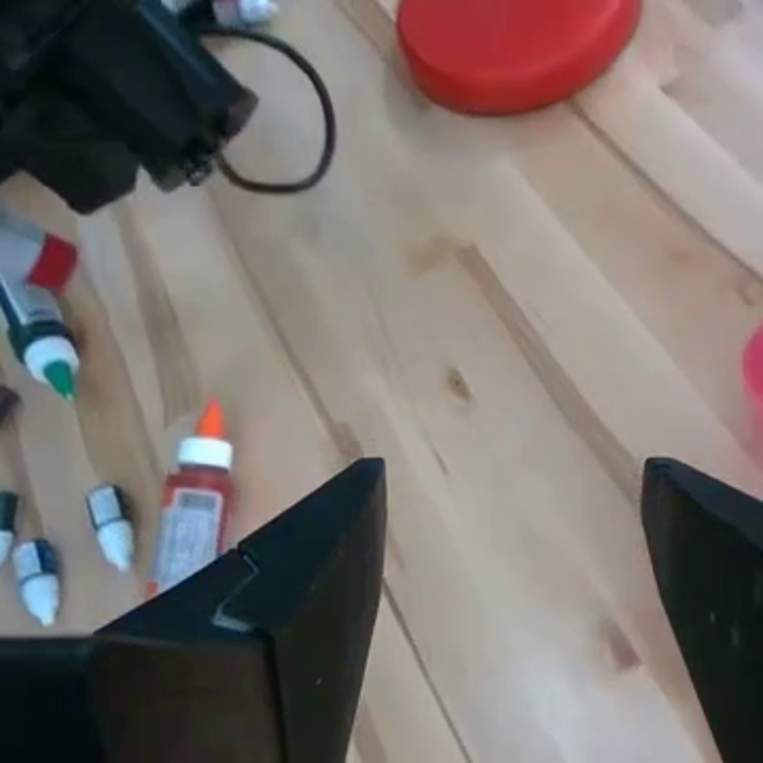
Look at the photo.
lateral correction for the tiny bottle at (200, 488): Left.
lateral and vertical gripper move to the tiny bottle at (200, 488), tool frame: Left 0.144 meters; down 0.119 meters.
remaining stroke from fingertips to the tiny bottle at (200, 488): 0.211 meters.
